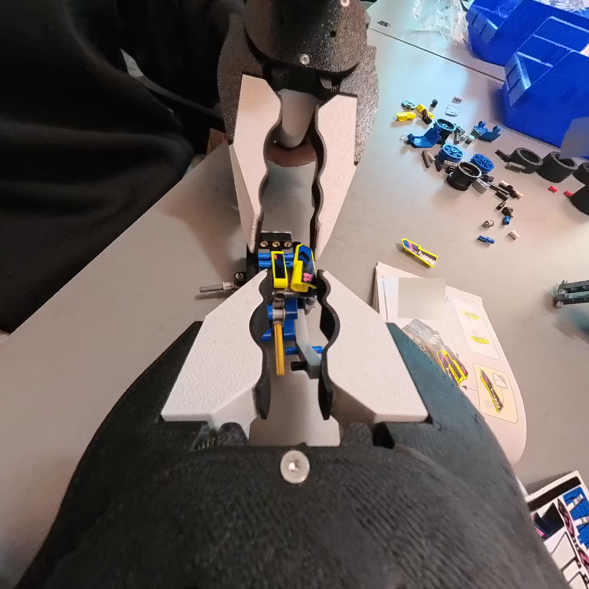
The point at (241, 132) sits 0.149 m from the camera.
The point at (133, 107) appears at a camera distance of 0.231 m.
Between the point at (140, 342) and the point at (391, 517), the one that comes first in depth is the point at (391, 517).
The camera sees the point at (136, 169) at a depth of 0.238 m.
Taking depth into account, the point at (6, 39) and the point at (415, 153) are 0.392 m apart.
